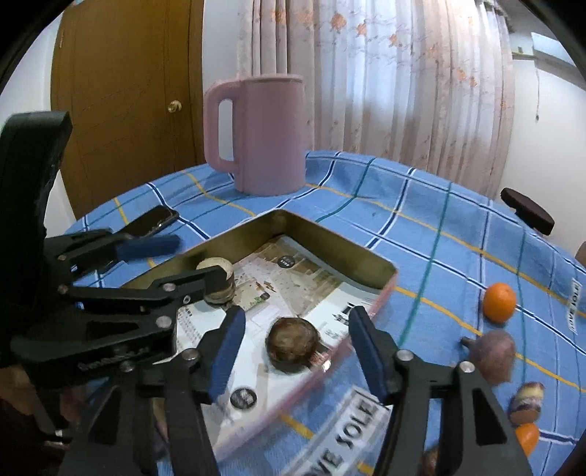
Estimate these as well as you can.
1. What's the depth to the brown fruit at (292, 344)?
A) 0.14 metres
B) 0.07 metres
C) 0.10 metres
A
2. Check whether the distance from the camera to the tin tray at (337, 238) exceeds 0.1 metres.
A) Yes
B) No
A
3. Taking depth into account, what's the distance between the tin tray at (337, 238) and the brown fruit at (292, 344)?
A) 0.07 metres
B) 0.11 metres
B
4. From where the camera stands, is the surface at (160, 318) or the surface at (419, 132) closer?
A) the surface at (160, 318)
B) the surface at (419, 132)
A
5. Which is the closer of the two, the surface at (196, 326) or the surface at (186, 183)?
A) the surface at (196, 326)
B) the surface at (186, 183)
A
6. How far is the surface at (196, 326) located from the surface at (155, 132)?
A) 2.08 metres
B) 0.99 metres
B
